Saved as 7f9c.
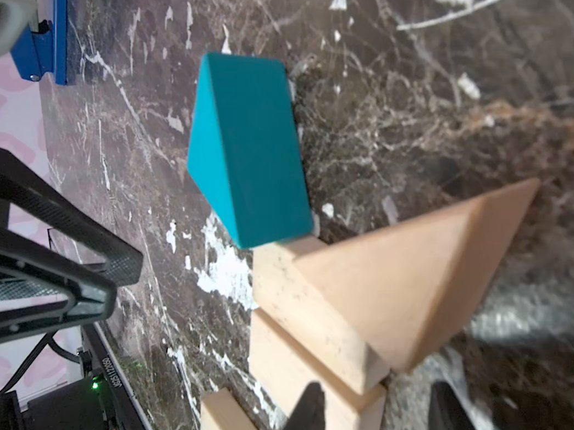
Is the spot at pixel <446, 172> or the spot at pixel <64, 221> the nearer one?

spot at pixel <446, 172>

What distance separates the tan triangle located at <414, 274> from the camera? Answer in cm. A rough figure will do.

7

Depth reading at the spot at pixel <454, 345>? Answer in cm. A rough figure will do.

10

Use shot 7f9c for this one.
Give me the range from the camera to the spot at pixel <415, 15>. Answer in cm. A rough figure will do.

9

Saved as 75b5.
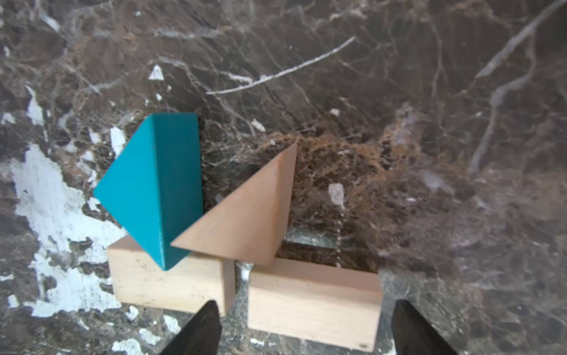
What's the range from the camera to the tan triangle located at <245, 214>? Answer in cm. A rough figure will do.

9

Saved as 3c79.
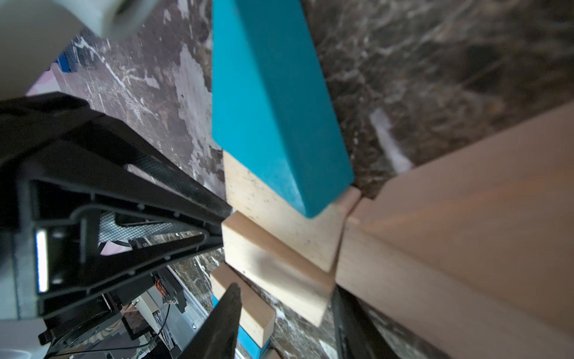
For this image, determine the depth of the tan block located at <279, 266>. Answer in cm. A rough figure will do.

9

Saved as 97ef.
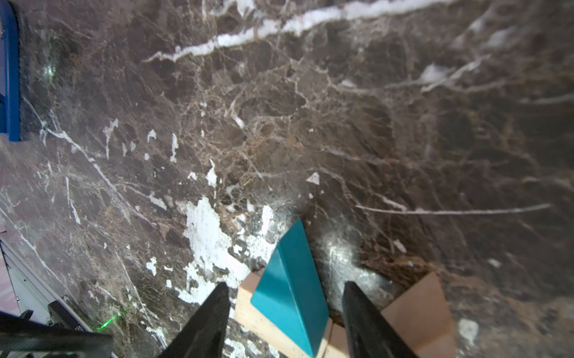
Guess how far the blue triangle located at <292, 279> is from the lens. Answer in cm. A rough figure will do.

9

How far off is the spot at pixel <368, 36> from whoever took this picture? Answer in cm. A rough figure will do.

8

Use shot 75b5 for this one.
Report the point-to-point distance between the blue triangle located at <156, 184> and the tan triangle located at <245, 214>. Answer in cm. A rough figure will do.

4

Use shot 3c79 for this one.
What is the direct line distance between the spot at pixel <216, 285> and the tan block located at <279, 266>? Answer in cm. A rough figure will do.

10

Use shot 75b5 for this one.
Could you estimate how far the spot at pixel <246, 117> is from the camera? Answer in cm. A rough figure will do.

11

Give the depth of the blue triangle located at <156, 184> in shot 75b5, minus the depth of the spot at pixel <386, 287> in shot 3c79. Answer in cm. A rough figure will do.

3

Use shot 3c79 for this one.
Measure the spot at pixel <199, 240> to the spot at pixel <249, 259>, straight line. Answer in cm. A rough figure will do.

3

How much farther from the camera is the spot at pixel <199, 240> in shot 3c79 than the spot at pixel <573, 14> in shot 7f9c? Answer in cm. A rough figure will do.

5

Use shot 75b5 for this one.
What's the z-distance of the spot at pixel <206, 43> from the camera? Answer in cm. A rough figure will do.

11

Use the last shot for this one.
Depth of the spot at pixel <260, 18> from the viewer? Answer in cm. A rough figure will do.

10

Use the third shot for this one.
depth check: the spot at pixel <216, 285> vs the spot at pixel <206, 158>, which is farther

spot at pixel <216, 285>

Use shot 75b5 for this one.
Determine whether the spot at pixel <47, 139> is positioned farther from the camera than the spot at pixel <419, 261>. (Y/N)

Y

